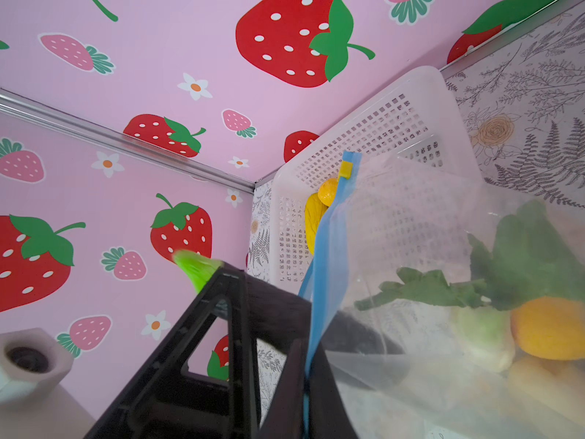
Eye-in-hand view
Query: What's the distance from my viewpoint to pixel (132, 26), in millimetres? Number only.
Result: 396
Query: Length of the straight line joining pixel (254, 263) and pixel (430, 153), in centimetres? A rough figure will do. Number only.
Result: 53
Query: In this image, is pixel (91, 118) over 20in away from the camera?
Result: yes
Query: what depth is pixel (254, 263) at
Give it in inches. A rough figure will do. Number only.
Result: 29
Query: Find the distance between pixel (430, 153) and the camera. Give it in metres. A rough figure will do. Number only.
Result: 0.37
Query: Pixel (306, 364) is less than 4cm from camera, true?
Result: no
